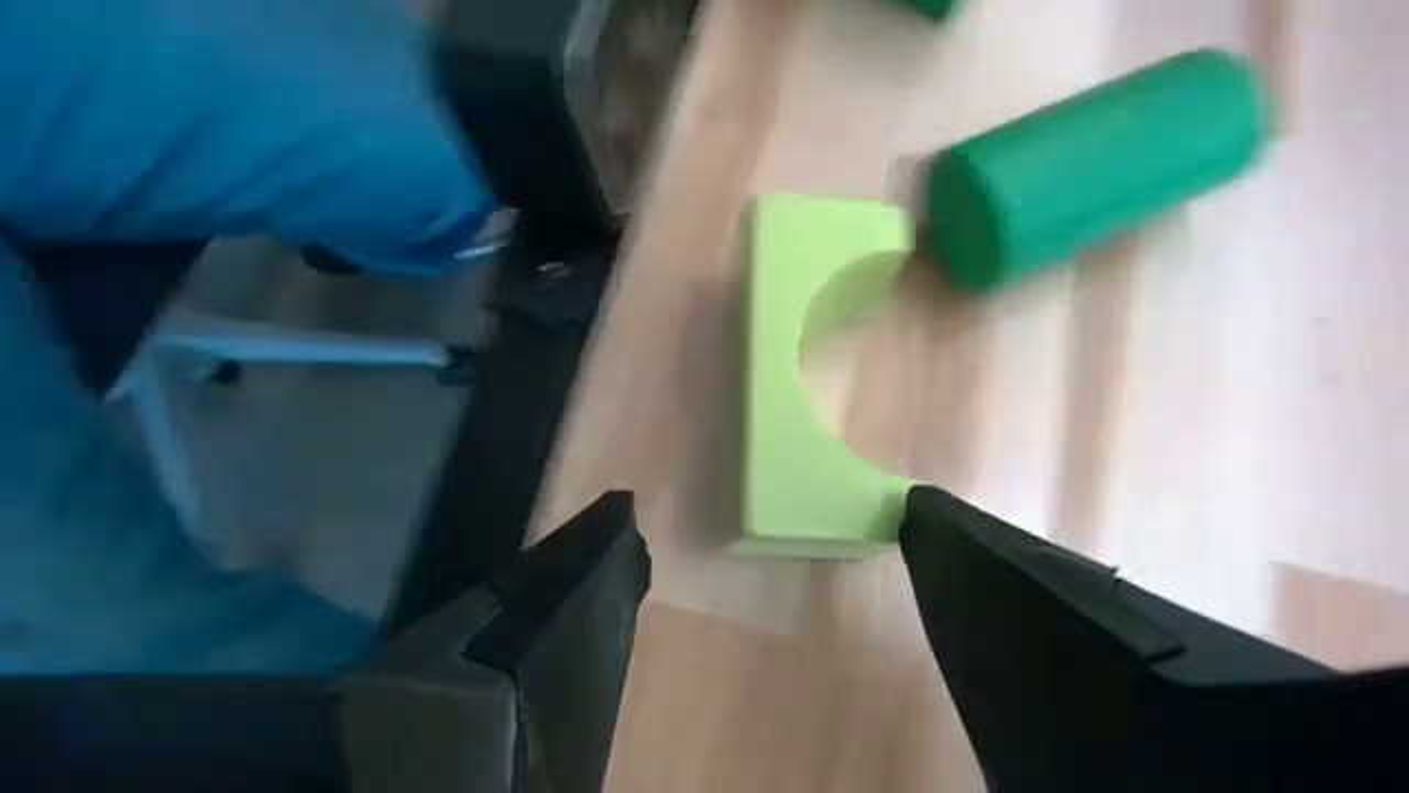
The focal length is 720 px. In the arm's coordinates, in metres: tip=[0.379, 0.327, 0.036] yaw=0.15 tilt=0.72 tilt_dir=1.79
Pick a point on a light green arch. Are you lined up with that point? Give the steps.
Light green arch: pixel (804, 408)
Where the gripper would land if it went straight down: (783, 525)
Offset right in the image ~ 0.004 m
Offset up in the image ~ 0.019 m
Image right, in the arm's axes = (cos(yaw), sin(yaw)) = (cos(0.15), sin(0.15)) = (0.989, 0.149)
Image up, in the arm's axes = (-sin(yaw), cos(yaw)) = (-0.149, 0.989)
Move = offset right * image right + offset up * image up = 0.004 * (0.989, 0.149) + 0.019 * (-0.149, 0.989) = (0.001, 0.019) m
New position = tip + move = (0.379, 0.327) + (0.001, 0.019) = (0.380, 0.346) m
Length of the move = sqrt(0.001**2 + 0.019**2) = 0.019 m
Lined up (within 0.02 m)? 0.019 < 0.02, so yes
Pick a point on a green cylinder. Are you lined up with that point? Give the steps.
Green cylinder: pixel (1099, 164)
Where the gripper would land if it went straight down: (783, 525)
Offset right in the image ~ 0.061 m
Offset up in the image ~ 0.067 m
Image right, in the arm's axes = (cos(yaw), sin(yaw)) = (cos(0.15), sin(0.15)) = (0.989, 0.149)
Image up, in the arm's axes = (-sin(yaw), cos(yaw)) = (-0.149, 0.989)
Move = offset right * image right + offset up * image up = 0.061 * (0.989, 0.149) + 0.067 * (-0.149, 0.989) = (0.050, 0.075) m
New position = tip + move = (0.379, 0.327) + (0.050, 0.075) = (0.429, 0.402) m
Length of the move = sqrt(0.050**2 + 0.075**2) = 0.090 m
Lined up (within 0.02 m)? 0.090 >= 0.02, so no
